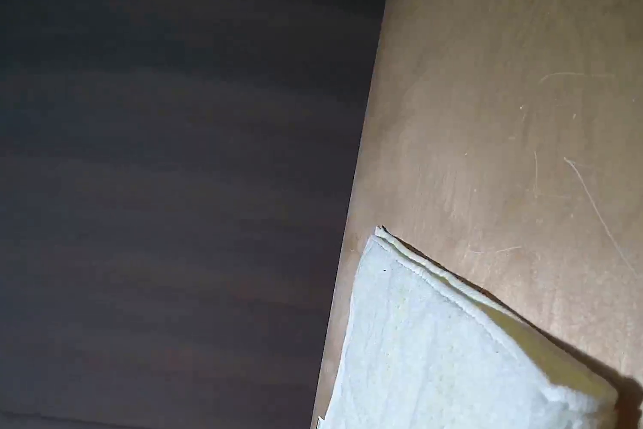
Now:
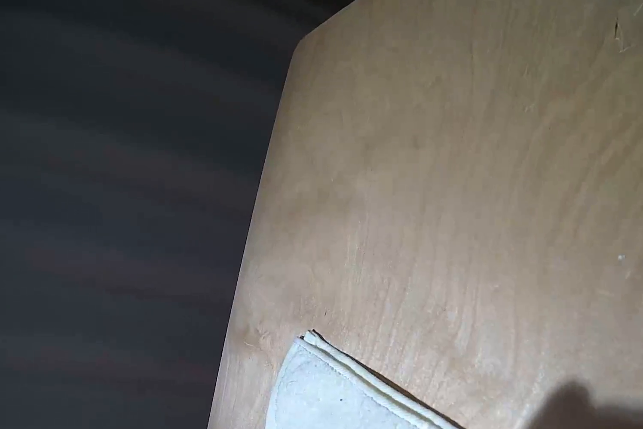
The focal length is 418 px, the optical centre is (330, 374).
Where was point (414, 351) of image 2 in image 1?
[425, 219]
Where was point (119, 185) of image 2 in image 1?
[271, 131]
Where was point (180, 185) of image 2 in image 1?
[323, 125]
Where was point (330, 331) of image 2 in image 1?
[389, 219]
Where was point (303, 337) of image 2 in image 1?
[374, 231]
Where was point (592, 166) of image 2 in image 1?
[514, 42]
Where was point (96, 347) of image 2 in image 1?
[257, 274]
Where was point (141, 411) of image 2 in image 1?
[294, 330]
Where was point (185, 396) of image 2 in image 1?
hidden
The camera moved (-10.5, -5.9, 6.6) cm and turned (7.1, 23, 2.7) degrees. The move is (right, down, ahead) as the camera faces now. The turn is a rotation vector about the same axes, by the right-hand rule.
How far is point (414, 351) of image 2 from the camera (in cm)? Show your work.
In image 1: (425, 219)
Lens distortion: small
With the camera's turn undone = (425, 219) rotated by (-7.1, -23, -2.7) degrees = (248, 277)
Shift in x = 248 − 414 = -166 px
Pixels from centre = 248 − 330 = -82 px
Depth = (focal length × move right − pixels from centre × move ahead) ÷ shift = (418 × (-10.5) − (-82) × 6.6) ÷ (-166) = (-4389 − (-541.2)) ÷ (-166) = -3847.8 ÷ (-166) = 23.2 cm
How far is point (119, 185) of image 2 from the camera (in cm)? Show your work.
In image 1: (271, 131)
Lens distortion: too large to triangulate
Estimated depth ≈ 83.8 cm
